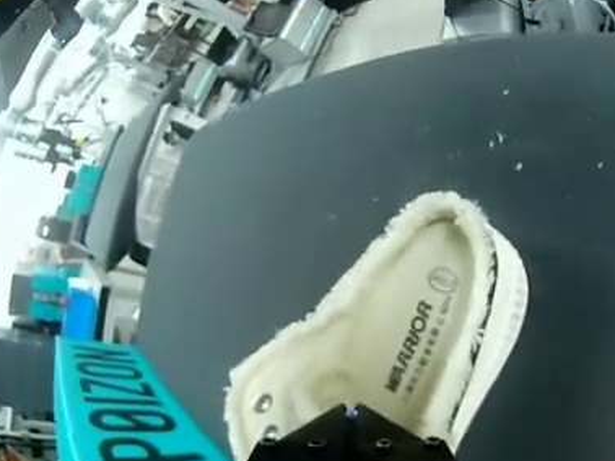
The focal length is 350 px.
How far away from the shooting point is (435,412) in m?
0.098

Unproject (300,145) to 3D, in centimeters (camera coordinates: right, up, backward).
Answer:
(-0.8, 8.3, -33.1)

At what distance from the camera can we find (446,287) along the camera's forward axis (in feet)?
0.503

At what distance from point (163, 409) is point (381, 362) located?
1.041ft

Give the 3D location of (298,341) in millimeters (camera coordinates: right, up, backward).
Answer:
(-4, -46, -140)

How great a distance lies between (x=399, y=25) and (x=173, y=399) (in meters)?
1.748

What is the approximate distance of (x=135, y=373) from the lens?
1.363 ft

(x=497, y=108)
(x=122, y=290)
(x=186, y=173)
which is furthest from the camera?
(x=122, y=290)

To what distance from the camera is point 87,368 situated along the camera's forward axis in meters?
0.368

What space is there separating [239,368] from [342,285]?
0.202ft

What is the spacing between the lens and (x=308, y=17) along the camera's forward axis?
66.53 inches

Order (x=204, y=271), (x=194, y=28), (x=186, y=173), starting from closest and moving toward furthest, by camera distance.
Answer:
1. (x=204, y=271)
2. (x=186, y=173)
3. (x=194, y=28)

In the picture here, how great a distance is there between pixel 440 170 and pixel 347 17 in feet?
6.721

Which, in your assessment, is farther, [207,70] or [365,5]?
[207,70]

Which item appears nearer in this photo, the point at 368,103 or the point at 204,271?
the point at 368,103

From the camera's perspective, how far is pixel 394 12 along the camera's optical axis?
4.977 ft

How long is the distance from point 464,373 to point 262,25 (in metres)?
1.933

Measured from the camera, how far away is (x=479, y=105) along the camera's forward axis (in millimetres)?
201

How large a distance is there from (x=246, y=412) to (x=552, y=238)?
0.560 ft

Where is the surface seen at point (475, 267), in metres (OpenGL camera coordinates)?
(0.068, -0.014, -0.127)

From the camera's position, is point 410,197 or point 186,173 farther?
point 186,173

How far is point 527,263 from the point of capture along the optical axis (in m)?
0.152

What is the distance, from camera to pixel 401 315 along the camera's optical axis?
0.524ft
